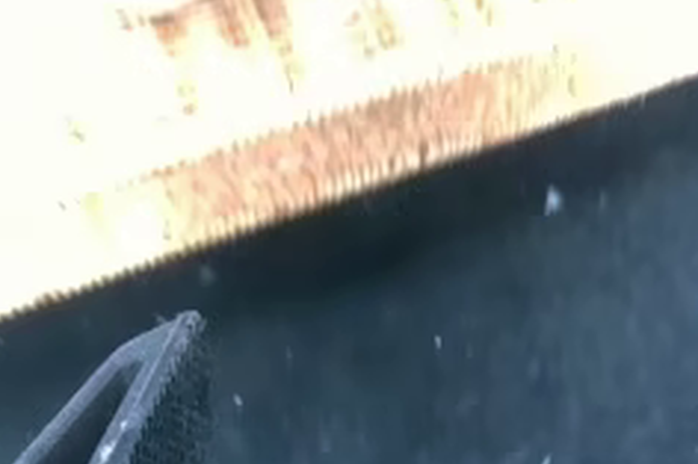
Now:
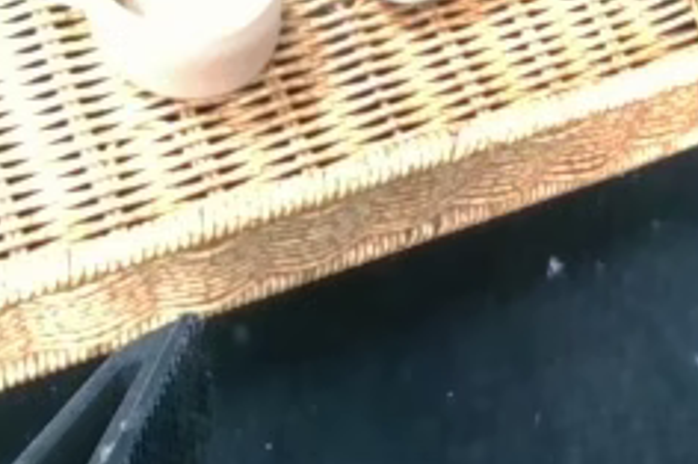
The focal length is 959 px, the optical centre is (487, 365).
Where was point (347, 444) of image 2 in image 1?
[325, 397]
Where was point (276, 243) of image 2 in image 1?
[242, 174]
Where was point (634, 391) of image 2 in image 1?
[639, 338]
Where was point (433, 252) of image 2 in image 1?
[418, 184]
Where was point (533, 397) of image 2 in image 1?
[530, 345]
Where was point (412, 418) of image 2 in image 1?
[397, 368]
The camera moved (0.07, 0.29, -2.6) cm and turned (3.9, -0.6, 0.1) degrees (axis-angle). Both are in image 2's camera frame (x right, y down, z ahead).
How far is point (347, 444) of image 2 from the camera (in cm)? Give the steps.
In image 1: (325, 397)
Lens distortion: small
With the camera's turn undone = (325, 397) rotated by (-3.9, 0.6, -0.1) degrees = (335, 463)
Parallax in y = 463 - 444 = 19 px
Pixels from centre = 463 - 365 = 98 px
Depth = (focal length * move down - pixels from centre * move ahead) / parallax = (959 * 0.29 - 98 * (-2.6)) / 19 = (278.11 - (-254.8)) / 19 = 532.91 / 19 = 28.0 cm
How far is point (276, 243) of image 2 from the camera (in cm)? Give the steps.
In image 1: (242, 174)
Lens distortion: small
With the camera's turn undone = (242, 174) rotated by (-3.9, 0.6, -0.1) degrees = (255, 242)
Parallax in x = 255 - 276 = -21 px
Pixels from centre = 255 - 487 = -232 px
Depth = (focal length * move right - pixels from centre * move ahead) / parallax = (959 * 0.07 - (-232) * (-2.6)) / (-21) = (67.13 - 603.2) / (-21) = -536.07 / (-21) = 25.5 cm
